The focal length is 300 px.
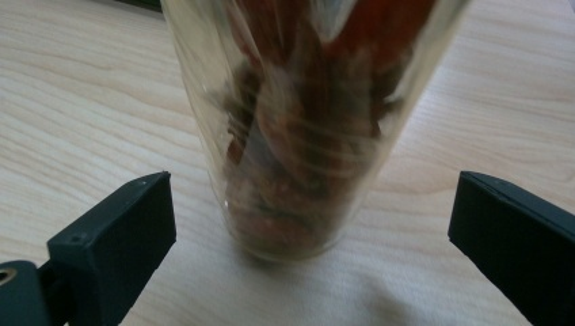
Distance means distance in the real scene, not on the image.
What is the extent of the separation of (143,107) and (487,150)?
201 mm

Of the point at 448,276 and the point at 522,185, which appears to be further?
the point at 522,185

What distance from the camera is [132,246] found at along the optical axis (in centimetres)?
6.8

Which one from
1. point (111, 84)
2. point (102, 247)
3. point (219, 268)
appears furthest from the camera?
point (111, 84)

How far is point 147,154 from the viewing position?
15.3 cm

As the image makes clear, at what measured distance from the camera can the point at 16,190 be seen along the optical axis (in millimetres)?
136

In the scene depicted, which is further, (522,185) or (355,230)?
(522,185)

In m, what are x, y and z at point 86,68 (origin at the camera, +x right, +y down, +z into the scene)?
(-0.130, -0.061, 0.189)

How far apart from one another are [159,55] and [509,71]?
0.254 metres

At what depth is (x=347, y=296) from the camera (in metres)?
0.117

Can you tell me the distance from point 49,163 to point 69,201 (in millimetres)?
28

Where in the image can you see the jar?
[305, 122]

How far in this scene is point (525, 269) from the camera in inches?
2.71

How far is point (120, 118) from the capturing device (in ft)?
0.543

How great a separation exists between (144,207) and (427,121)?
16.6 centimetres

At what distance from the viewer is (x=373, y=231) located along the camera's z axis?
0.135 m

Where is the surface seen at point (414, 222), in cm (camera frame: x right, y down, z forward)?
(6.0, 2.8, 13.9)

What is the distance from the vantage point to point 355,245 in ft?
0.428
